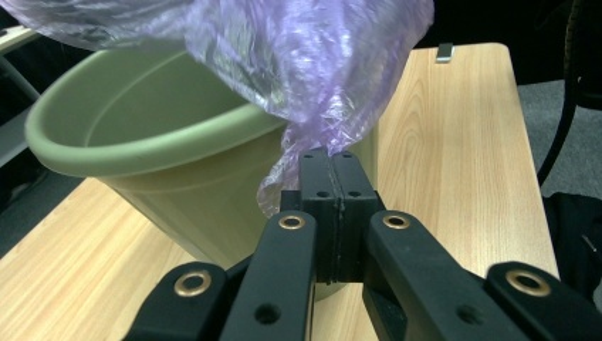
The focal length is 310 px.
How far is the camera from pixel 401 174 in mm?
333

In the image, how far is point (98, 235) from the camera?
385 mm

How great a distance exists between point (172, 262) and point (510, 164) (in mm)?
361

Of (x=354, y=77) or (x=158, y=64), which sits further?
(x=158, y=64)

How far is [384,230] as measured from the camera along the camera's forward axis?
0.231 ft

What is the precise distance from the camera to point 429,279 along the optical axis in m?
0.06

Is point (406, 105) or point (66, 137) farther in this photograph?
point (406, 105)

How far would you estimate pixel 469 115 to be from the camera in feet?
1.22

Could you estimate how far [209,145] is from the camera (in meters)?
0.11

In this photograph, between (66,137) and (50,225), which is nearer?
(66,137)

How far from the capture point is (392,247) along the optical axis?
6.4cm

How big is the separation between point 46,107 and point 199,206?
0.12 metres

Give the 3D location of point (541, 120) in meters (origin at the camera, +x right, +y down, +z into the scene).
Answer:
(0.964, -0.198, 1.213)

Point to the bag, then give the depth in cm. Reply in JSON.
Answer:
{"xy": [313, 64], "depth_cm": 12.3}

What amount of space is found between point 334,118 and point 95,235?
0.39 m

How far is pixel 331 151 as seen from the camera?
117 mm

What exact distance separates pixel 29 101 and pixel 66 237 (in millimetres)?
1872

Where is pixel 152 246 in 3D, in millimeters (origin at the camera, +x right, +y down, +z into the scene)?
(-167, 87, 347)
